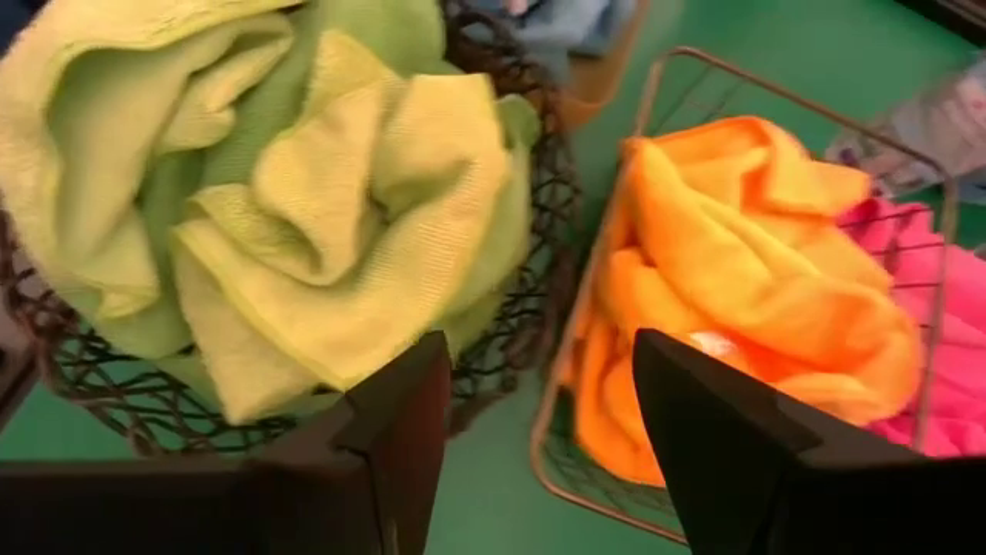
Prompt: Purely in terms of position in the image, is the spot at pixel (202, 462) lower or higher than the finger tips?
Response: lower

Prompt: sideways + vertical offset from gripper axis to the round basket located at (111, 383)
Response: 8.4 inches to the left; 3.5 inches down

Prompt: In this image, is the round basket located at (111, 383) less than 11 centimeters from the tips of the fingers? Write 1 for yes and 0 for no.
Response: 0

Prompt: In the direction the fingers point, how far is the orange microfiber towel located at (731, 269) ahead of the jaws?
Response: about 7.8 inches

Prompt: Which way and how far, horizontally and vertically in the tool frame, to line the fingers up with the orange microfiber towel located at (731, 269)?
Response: 5.5 inches to the right; 1.9 inches down

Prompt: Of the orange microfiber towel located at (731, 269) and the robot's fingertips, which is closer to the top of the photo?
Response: the orange microfiber towel located at (731, 269)

